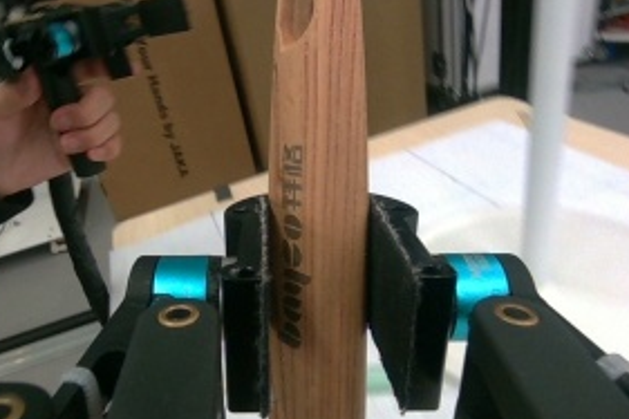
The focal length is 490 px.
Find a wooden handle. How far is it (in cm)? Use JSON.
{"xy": [321, 135], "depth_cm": 8.9}
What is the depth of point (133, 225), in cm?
60.2
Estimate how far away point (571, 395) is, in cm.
5.5
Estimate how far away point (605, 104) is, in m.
2.069
